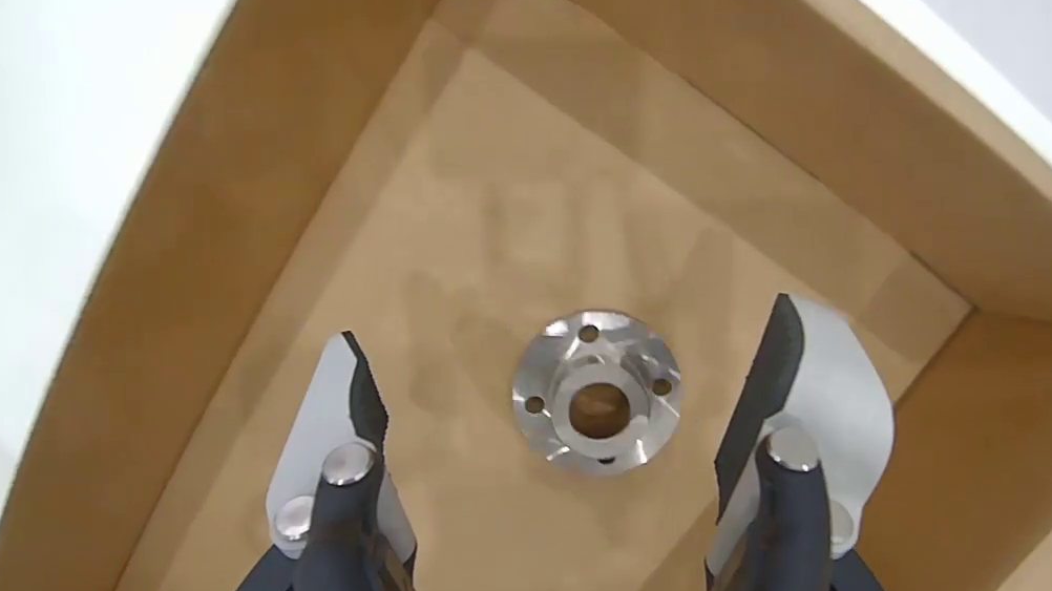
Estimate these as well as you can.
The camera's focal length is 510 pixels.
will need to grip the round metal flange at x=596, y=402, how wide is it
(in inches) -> 2.2 in
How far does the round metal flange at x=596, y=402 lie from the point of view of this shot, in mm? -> 168 mm
